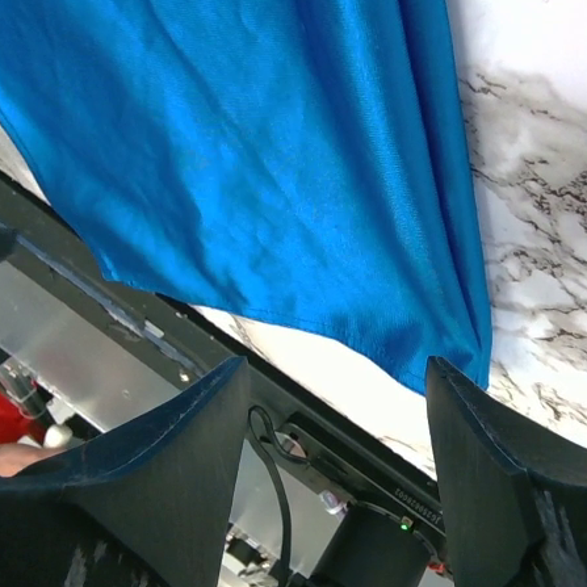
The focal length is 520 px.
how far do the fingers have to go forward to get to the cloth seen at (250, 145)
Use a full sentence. Counting only the direction the gripper points, the cloth seen at (250, 145) is ahead of the jaw tips by 0.073 meters.
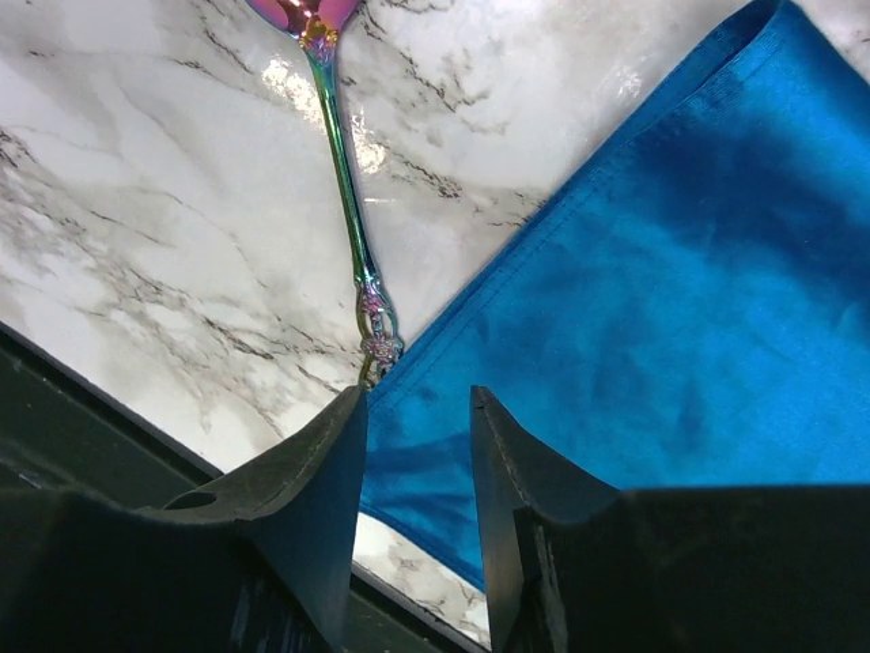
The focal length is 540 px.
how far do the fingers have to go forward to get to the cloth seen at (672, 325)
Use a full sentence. Counting only the direction the gripper points, the cloth seen at (672, 325) is ahead of the jaw tips by 0.041 meters.
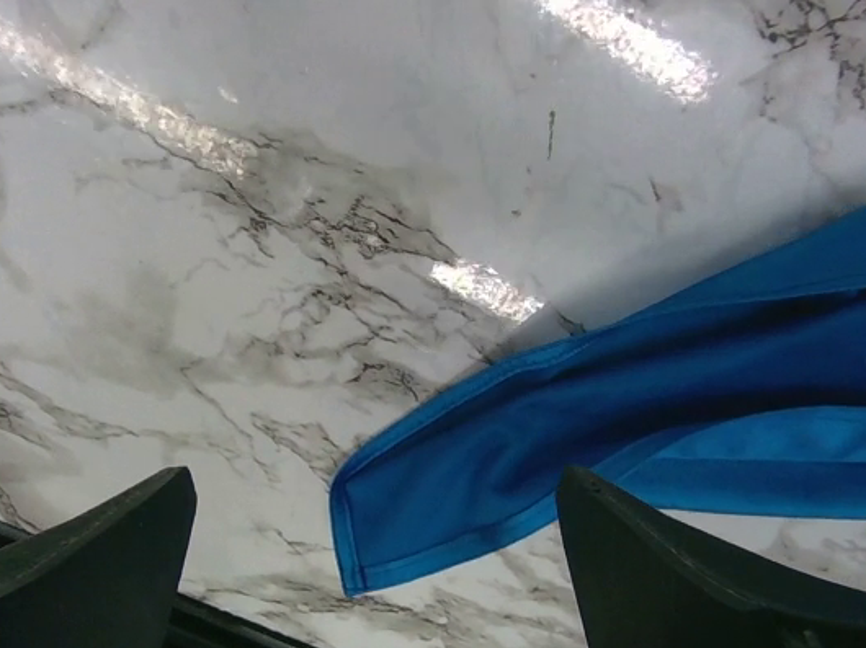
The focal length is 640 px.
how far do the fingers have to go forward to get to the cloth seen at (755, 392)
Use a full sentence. Counting only the direction the gripper points, the cloth seen at (755, 392) is ahead of the jaw tips by 0.056 meters.
